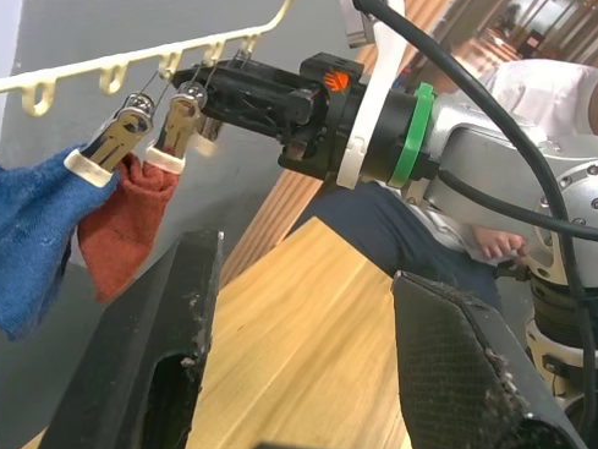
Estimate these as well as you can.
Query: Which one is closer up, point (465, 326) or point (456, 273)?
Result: The nearer one is point (465, 326).
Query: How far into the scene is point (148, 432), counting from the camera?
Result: It's about 6.2cm away.
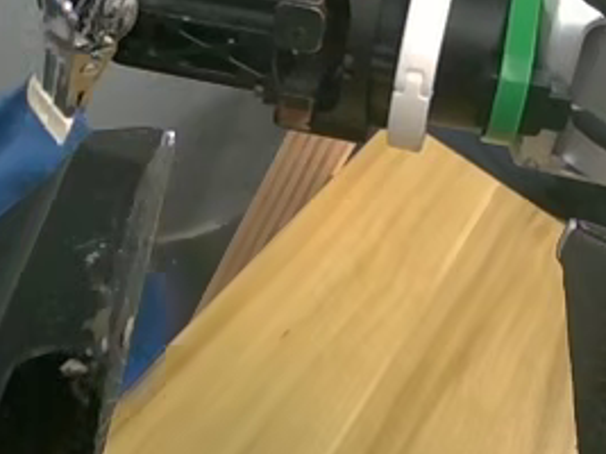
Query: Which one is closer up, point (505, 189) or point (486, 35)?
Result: The nearer one is point (486, 35).
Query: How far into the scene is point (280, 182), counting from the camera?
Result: It's about 71.6cm away.
